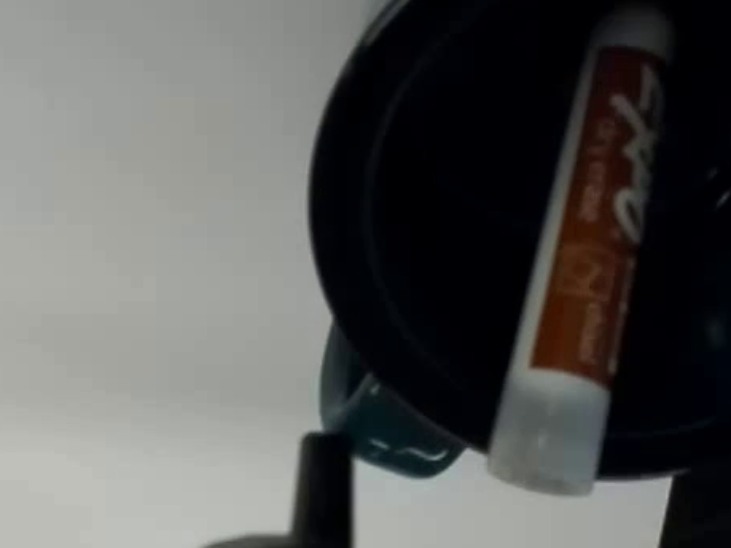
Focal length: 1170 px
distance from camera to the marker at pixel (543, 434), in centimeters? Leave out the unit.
19.5

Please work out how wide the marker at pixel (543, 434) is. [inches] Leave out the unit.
0.6

